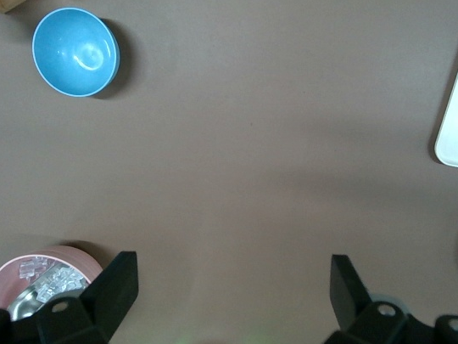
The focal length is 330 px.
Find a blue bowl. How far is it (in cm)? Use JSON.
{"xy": [75, 47], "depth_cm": 54.5}
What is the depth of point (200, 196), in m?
0.611
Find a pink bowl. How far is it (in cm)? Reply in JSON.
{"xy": [7, 286], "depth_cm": 59.3}
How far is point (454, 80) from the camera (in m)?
0.556
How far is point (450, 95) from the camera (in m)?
0.560
